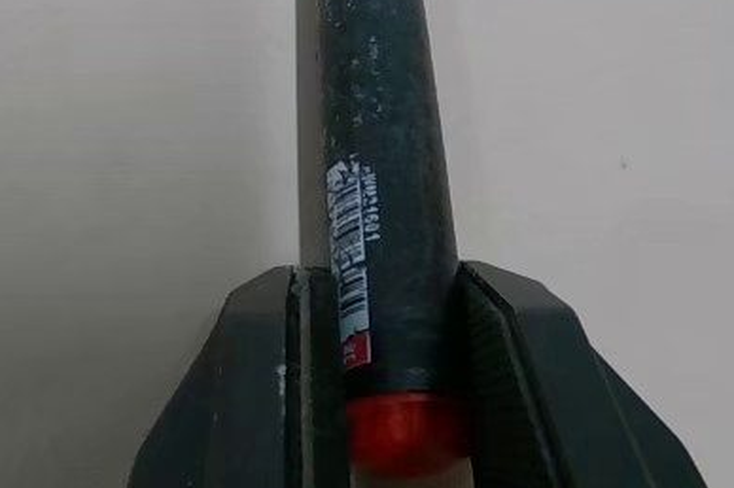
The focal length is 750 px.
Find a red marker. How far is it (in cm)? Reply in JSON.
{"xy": [383, 140], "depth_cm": 9.7}
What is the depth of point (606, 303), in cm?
10.6
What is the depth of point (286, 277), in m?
0.085
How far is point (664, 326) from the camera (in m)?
0.105
